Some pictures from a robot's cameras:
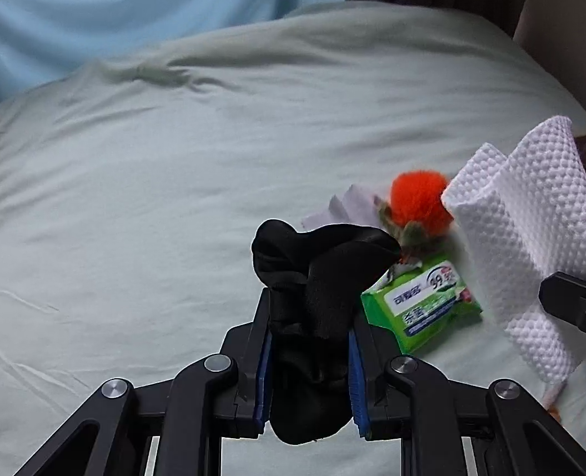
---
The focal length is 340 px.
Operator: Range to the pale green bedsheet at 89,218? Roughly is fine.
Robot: 0.34 metres
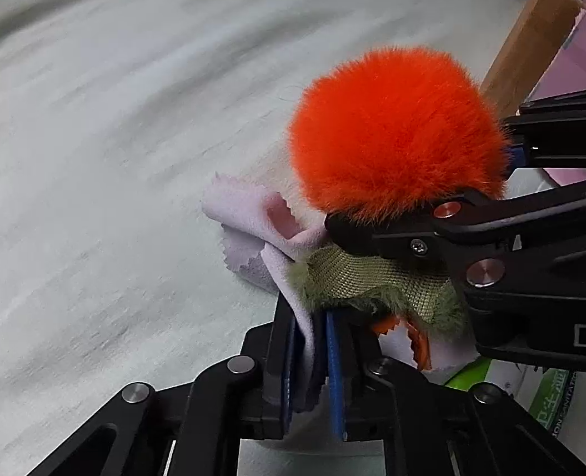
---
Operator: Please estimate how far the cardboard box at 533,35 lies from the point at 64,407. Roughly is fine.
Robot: 0.25 metres
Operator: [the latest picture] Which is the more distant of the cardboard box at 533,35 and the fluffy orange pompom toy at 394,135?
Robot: the cardboard box
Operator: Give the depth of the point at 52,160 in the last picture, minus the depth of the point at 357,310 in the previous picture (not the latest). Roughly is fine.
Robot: 0.02 metres
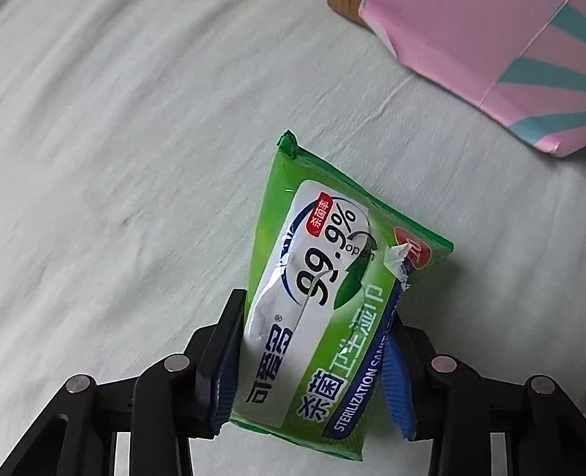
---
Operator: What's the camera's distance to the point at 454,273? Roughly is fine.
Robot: 0.13 metres
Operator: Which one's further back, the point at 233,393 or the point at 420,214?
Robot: the point at 420,214
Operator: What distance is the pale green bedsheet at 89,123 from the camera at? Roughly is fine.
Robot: 0.15 metres
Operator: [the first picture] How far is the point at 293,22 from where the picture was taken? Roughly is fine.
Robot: 0.49 metres
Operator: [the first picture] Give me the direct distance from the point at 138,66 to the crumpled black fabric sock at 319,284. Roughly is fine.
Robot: 0.52 metres
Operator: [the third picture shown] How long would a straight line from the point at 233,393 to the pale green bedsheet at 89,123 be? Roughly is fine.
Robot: 0.16 metres
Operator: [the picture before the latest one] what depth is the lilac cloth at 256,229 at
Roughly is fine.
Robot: 0.10 metres
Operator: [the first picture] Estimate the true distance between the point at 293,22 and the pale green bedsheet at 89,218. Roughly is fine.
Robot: 0.44 metres
